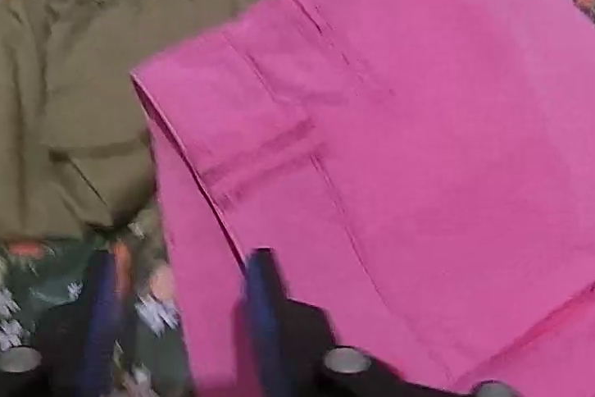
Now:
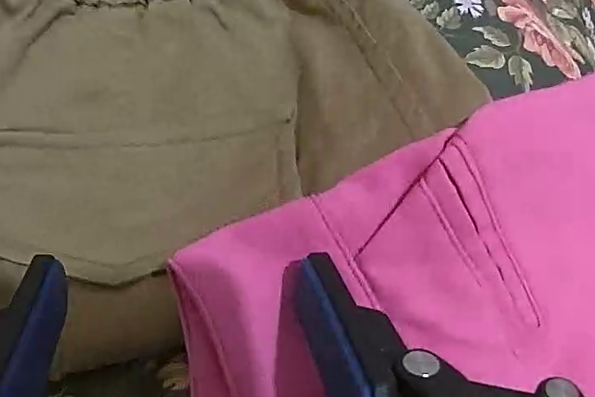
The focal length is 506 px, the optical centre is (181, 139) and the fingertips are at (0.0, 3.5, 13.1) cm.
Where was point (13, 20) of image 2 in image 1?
[60, 20]
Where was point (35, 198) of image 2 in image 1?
[89, 115]
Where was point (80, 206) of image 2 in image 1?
[114, 109]
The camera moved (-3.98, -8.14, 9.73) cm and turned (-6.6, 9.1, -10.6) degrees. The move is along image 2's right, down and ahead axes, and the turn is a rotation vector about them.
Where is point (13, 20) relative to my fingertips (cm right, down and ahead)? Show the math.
In image 1: (60, 20)
Lens distortion: significant, but it mostly cancels in the depth
Corrected for the turn = (60, 20) rotated by (6.6, -9.1, 10.6) degrees = (-3, -81)
Shift in y = -81 − 20 = -101 px
Pixels from centre = -81 − 139 = -220 px
Depth = (focal length × move down − pixels from centre × move ahead) / shift = (506 × (-8.14) − (-220) × 9.73) / (-101) = (-4118.84 − (-2140.6)) / (-101) = -1978.24 / (-101) = 19.6 cm
Right of the camera ≈ -6.9 cm
Down from the camera ≈ -4.9 cm
From the fingertips = (right, down, depth) − fingertips = (-6.9, -4.9, 19.6) − (0.0, 3.5, 13.1) = (-6.9, -8.4, 6.5) cm
Would closing now pinch that exact spot? no
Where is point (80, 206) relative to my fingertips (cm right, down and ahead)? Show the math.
In image 1: (114, 109)
Lens distortion: small
Corrected for the turn = (114, 109) rotated by (6.6, -9.1, 10.6) degrees = (41, 28)
Shift in y = 28 − 206 = -178 px
Pixels from centre = 28 − 139 = -111 px
Depth = (focal length × move down − pixels from centre × move ahead) / shift = (506 × (-8.14) − (-111) × 9.73) / (-178) = (-4118.84 − (-1080.03)) / (-178) = -3038.81 / (-178) = 17.1 cm
Right of the camera = (x − centre x) × depth / focal length = (80 − 181) × 17.1 / 506 = -3.4 cm
Down from the camera = (y − centre y) × depth / focal length = (206 − 139) × 17.1 / 506 = 2.3 cm
From the fingertips = (right, down, depth) − fingertips = (-3.4, 2.3, 17.1) − (0.0, 3.5, 13.1) = (-3.4, -1.2, 4.0) cm
Would closing now pinch that exact spot? no
